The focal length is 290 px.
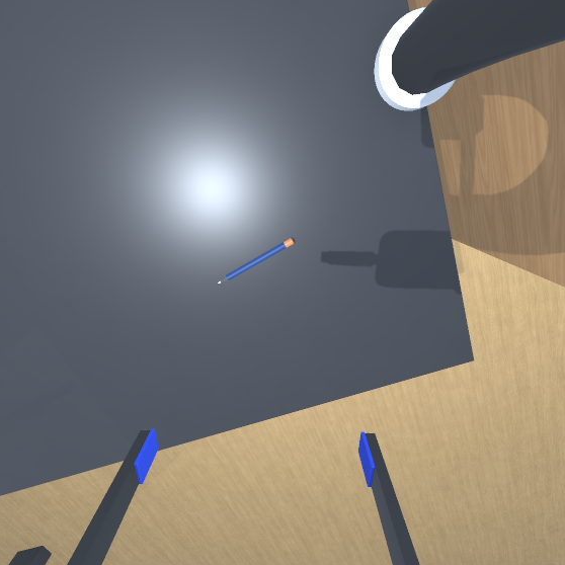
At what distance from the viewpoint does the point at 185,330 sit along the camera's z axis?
1.515ft

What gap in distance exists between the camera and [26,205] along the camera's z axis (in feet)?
1.29

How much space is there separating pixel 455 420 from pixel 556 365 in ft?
1.81

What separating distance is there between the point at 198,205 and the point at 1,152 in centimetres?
25.4

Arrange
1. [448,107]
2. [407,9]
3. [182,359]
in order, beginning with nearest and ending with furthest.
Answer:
[407,9]
[182,359]
[448,107]

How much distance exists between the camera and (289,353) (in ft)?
1.56

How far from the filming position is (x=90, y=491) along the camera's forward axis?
1.83 m

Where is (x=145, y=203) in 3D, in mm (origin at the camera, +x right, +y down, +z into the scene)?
(-184, -107, 391)

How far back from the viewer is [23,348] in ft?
1.58

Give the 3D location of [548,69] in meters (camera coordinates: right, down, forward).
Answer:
(0.407, -0.326, 0.444)

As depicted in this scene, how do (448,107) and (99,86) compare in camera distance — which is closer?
(99,86)

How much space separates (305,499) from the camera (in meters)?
1.82

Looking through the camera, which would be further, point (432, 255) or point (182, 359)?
point (182, 359)

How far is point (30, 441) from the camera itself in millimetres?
558

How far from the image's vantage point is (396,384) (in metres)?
1.48

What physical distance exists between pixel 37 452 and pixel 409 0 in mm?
1310

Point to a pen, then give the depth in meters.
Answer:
(258, 260), 0.408 meters

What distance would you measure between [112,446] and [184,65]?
2.104 ft
